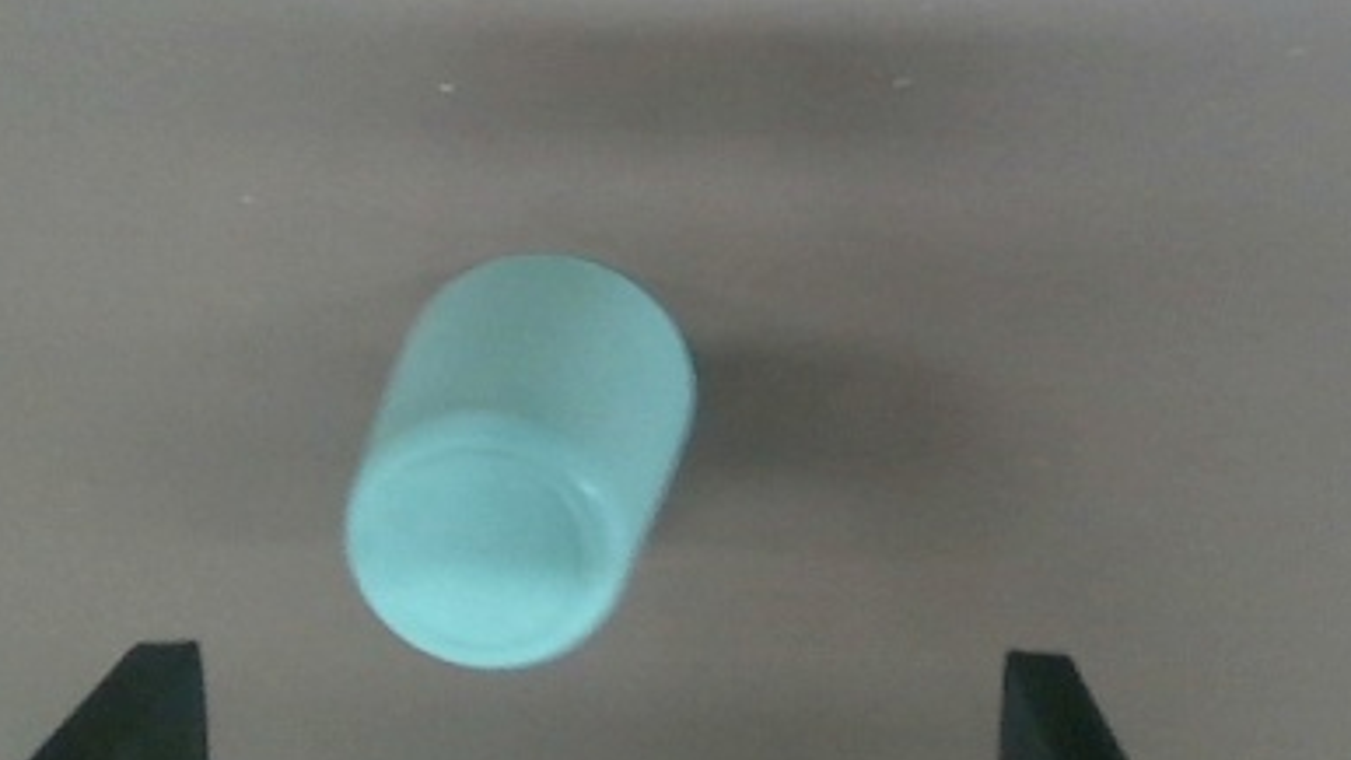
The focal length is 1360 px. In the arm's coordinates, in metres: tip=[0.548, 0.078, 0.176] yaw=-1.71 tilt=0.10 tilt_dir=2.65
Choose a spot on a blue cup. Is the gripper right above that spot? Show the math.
Blue cup: at (537, 411)
Spot straight below the gripper: (680, 279)
Offset right in the image ≈ -0.024 m
Offset up in the image ≈ -0.003 m
Image right, in the arm's axes = (cos(yaw), sin(yaw)) = (cos(-1.71), sin(-1.71)) = (-0.139, -0.990)
Image up, in the arm's axes = (-sin(yaw), cos(yaw)) = (0.990, -0.139)
Move = offset right × image right + offset up × image up = -0.024 × (-0.139, -0.990) + (-0.003) × (0.990, -0.139) = (0.000, 0.024) m
Target = tip + move = (0.548, 0.078) + (0.000, 0.024) = (0.548, 0.102) m
Distance to move = √(0.000² + 0.024²) = 0.024 m
Lined up (within 0.02 m)? 0.024 ≥ 0.02, so no
